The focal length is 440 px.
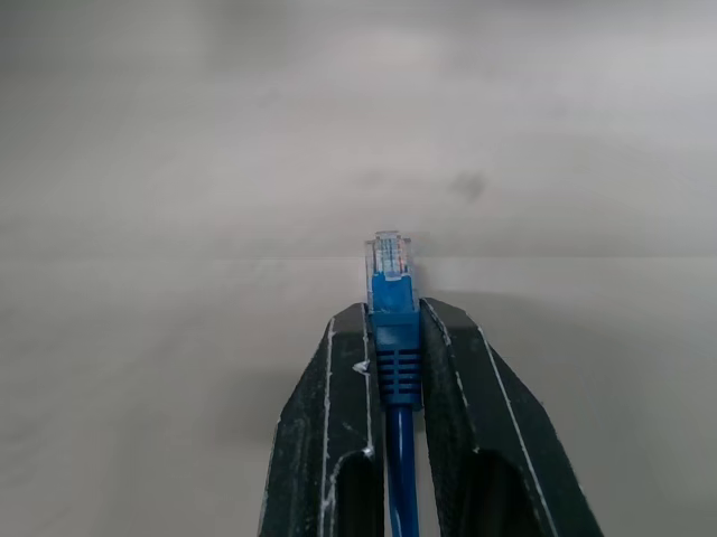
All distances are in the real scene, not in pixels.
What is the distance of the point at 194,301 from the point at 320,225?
0.119 feet

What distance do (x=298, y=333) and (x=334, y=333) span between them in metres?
0.02

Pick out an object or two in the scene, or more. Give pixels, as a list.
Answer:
- blue cable [394,358]

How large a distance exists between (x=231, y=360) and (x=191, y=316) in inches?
0.60

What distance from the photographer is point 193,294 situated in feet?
0.35

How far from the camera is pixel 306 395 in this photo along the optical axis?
0.225ft

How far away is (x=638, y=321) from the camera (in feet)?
0.35

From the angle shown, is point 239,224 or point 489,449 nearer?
point 489,449

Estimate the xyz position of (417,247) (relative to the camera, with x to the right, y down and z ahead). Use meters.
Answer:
(0.017, -0.005, 0.114)

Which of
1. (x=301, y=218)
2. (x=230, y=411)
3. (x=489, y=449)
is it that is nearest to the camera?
(x=489, y=449)

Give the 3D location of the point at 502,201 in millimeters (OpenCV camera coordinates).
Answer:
(41, -18, 121)

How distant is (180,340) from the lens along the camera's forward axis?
0.10 meters

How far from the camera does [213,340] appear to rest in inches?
3.95

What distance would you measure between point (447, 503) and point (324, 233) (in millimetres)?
68

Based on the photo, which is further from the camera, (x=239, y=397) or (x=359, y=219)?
(x=359, y=219)

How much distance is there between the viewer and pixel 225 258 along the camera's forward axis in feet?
0.36

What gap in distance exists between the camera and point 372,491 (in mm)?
59

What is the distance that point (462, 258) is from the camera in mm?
112
